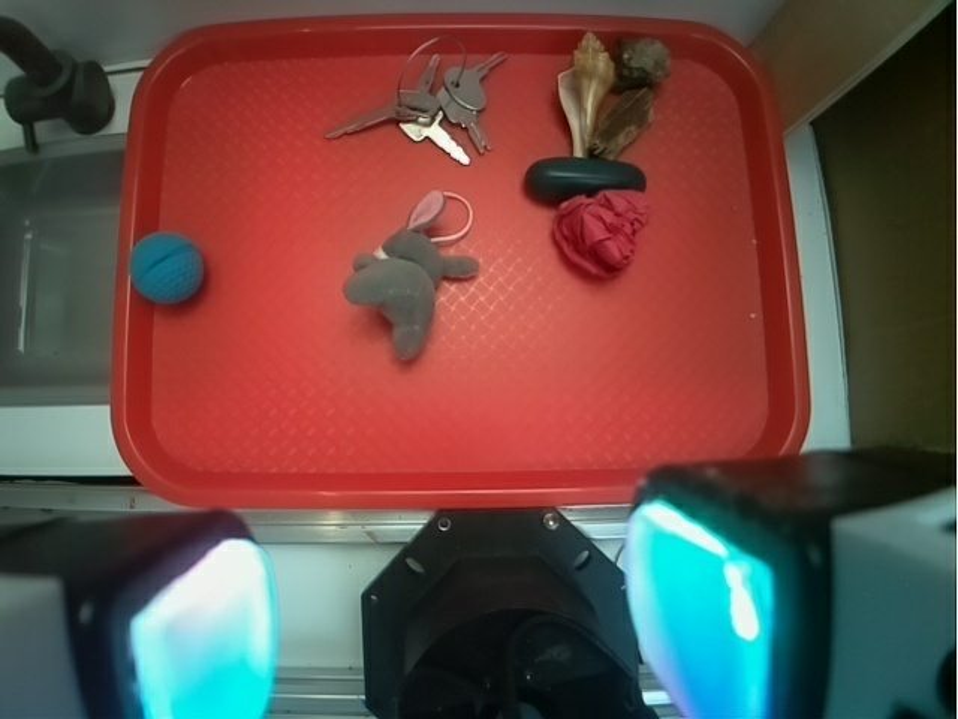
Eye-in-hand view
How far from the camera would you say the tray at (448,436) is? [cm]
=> Approximately 30.3 cm
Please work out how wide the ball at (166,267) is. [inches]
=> Approximately 1.6 in
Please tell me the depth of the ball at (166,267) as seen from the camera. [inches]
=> Approximately 11.2 in
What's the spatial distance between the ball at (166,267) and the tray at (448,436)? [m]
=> Approximately 0.195 m
